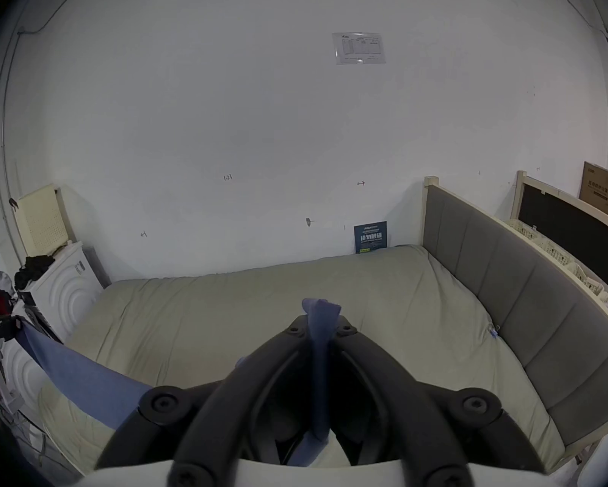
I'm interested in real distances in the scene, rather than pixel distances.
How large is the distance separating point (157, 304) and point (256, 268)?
0.555 meters

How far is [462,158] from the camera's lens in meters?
0.869

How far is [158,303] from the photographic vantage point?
2.984 ft

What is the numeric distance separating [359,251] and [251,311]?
0.630 m

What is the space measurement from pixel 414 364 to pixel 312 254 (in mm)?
740

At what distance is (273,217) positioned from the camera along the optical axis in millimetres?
1027

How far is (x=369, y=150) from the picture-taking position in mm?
881

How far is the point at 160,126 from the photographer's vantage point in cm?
79.4

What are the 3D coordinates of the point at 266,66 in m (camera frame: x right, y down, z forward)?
(-0.179, -0.741, 0.699)

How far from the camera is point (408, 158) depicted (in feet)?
2.910

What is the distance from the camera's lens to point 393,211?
1017 millimetres

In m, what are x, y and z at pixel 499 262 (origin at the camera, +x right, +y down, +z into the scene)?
(0.573, 0.070, 0.458)

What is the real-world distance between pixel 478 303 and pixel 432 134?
2.581 feet

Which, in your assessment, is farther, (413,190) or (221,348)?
(413,190)

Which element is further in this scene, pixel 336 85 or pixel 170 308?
pixel 170 308

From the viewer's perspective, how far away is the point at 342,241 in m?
1.095

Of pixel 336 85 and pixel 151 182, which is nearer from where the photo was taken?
pixel 336 85

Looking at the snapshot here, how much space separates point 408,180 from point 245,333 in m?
0.980

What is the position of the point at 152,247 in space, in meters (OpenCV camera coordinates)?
(-0.907, 0.038, 1.098)

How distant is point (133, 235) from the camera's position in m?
1.064

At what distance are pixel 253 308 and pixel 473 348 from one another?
78.2cm
